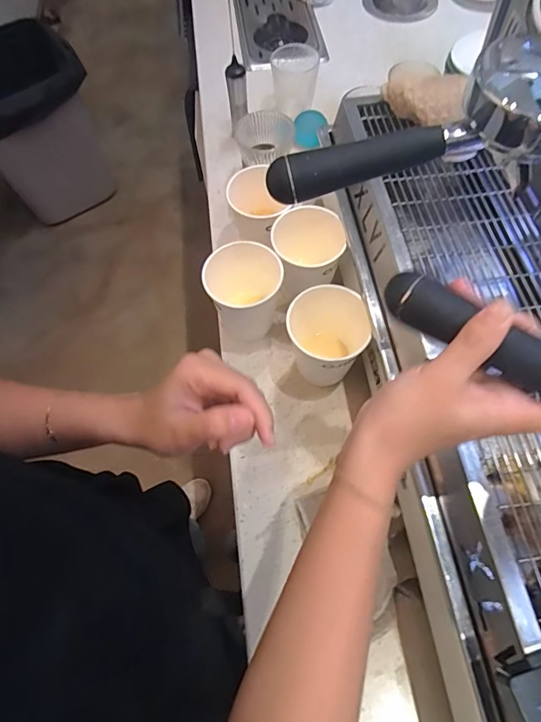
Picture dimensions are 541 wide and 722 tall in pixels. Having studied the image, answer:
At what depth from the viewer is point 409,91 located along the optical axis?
453 millimetres

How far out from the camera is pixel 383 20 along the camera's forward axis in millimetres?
833

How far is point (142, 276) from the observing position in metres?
1.494

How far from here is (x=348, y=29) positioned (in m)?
0.838

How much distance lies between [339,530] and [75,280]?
151.1 cm

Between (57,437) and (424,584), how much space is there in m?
0.354

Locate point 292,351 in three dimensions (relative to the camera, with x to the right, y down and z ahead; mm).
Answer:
(27, -15, 564)

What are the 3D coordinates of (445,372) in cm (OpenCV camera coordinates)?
(9.4, 0.4, 24.5)

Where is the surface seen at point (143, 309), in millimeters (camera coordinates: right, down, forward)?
(-423, -181, 1471)

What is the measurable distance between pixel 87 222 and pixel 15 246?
271mm

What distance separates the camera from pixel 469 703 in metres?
0.415

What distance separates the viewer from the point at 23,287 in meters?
1.541

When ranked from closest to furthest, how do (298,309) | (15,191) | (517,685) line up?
(517,685), (298,309), (15,191)

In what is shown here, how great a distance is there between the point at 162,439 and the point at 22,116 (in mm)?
1388

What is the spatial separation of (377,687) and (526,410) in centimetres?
32.4

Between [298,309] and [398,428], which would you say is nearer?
[398,428]

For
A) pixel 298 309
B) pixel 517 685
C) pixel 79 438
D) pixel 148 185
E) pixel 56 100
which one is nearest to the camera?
pixel 517 685

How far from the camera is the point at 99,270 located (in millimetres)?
1534

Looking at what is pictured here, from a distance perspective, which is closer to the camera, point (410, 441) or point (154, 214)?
point (410, 441)

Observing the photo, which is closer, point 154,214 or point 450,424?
point 450,424

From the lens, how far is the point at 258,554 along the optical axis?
480 millimetres

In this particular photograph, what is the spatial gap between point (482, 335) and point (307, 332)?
31.1cm

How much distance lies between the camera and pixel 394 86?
0.468m
